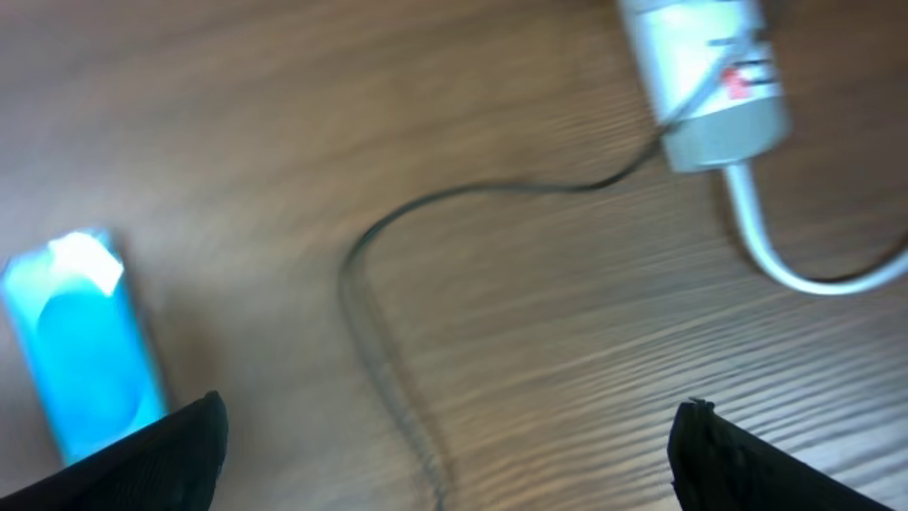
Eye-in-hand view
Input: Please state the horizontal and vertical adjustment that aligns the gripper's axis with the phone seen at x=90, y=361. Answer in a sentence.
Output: It's 0.223 m left and 0.106 m down in the gripper's frame.
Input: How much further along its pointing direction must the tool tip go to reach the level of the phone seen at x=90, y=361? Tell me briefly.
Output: Around 0.155 m forward.
